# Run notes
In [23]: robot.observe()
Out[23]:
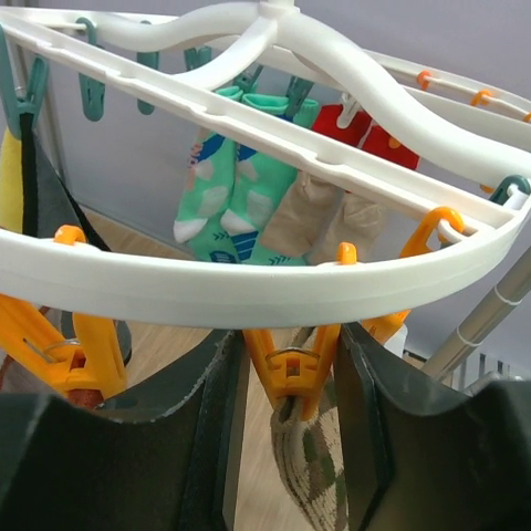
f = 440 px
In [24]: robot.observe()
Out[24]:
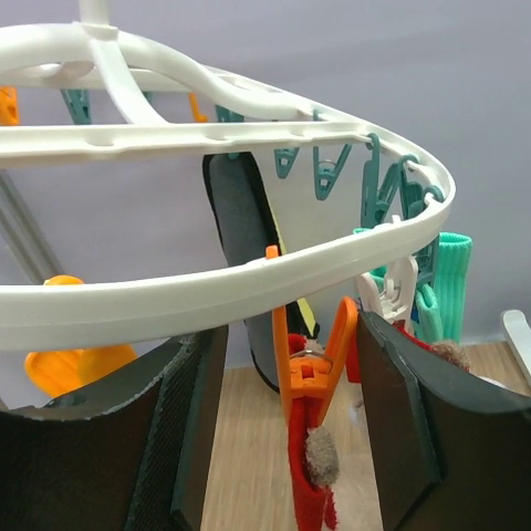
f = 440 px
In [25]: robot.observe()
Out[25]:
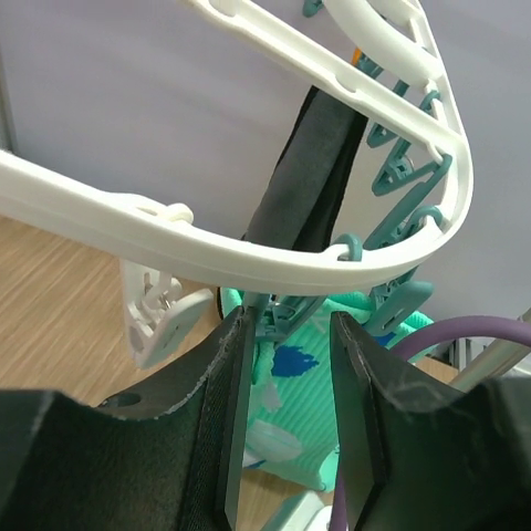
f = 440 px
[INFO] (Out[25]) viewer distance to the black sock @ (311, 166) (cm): 21.5
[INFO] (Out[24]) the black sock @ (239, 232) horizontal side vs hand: left
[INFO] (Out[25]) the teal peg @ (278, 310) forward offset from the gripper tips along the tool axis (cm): 1.1
